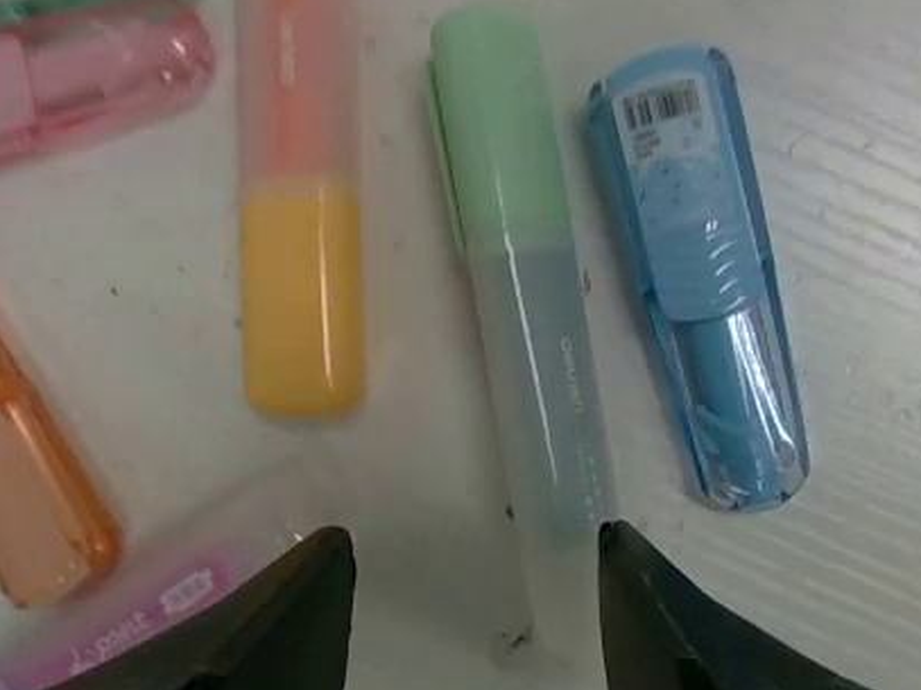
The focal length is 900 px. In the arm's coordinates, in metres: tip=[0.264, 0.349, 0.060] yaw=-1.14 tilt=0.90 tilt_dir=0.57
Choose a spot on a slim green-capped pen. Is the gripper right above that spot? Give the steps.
Slim green-capped pen: at (526, 313)
Spot straight below the gripper: (506, 529)
Offset right in the image: about 0.007 m
Offset up in the image: about 0.041 m
Image right, in the arm's axes = (cos(yaw), sin(yaw)) = (cos(-1.14), sin(-1.14)) = (0.418, -0.909)
Image up, in the arm's axes = (-sin(yaw), cos(yaw)) = (0.909, 0.418)
Move = offset right * image right + offset up * image up = 0.007 * (0.418, -0.909) + 0.041 * (0.909, 0.418) = (0.040, 0.011) m
Target = tip + move = (0.264, 0.349) + (0.040, 0.011) = (0.304, 0.360) m
Length of the move = sqrt(0.040^2 + 0.011^2) = 0.041 m
Lined up (within 0.02 m)? 0.041 >= 0.02, so no
